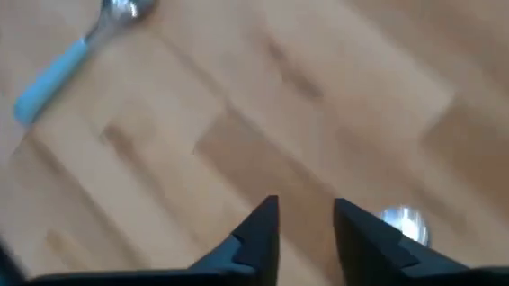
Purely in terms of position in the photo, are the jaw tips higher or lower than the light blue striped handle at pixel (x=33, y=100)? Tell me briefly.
In the photo, the jaw tips appear lower than the light blue striped handle at pixel (x=33, y=100).
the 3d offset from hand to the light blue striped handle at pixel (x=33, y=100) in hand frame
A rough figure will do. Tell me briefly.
The fingertips need to go 0.22 meters left, 0.02 meters up and 0.14 meters forward.
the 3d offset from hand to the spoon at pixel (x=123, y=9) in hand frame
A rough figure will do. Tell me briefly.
The fingertips need to go 0.13 meters left, 0.08 meters up and 0.14 meters forward.
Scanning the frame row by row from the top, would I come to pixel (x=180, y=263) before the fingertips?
No.
